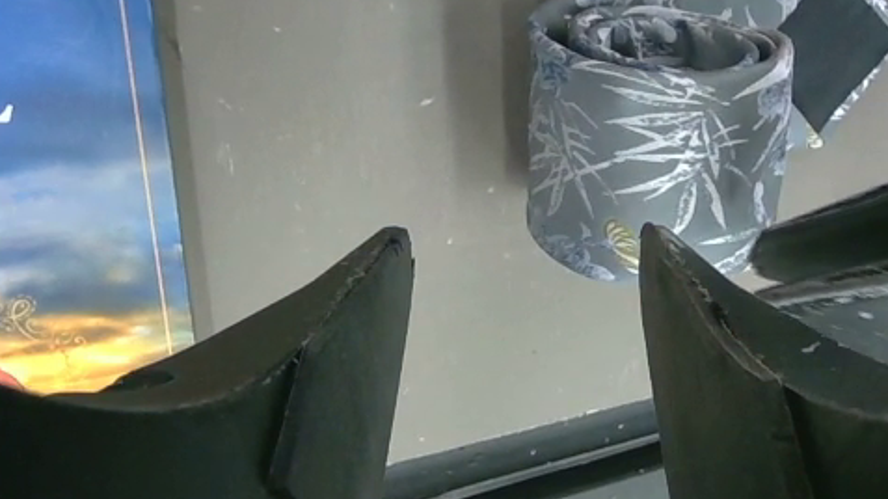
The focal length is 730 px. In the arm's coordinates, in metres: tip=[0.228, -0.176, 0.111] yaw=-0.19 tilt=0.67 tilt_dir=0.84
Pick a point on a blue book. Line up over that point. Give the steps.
Blue book: pixel (47, 235)
Going straight down, the gripper lands at: (411, 123)
Offset right in the image ≈ -0.106 m
Offset up in the image ≈ -0.018 m
Image right, in the arm's axes = (cos(yaw), sin(yaw)) = (cos(-0.19), sin(-0.19)) = (0.982, -0.189)
Image up, in the arm's axes = (-sin(yaw), cos(yaw)) = (0.189, 0.982)
Move = offset right × image right + offset up × image up = -0.106 × (0.982, -0.189) + (-0.018) × (0.189, 0.982) = (-0.107, 0.002) m
Goal = tip + move = (0.228, -0.176) + (-0.107, 0.002) = (0.121, -0.174) m
Distance to move = √((-0.107)² + 0.002²) = 0.107 m
Lined up before moving (within 0.02 m)? 0.107 ≥ 0.02, so no
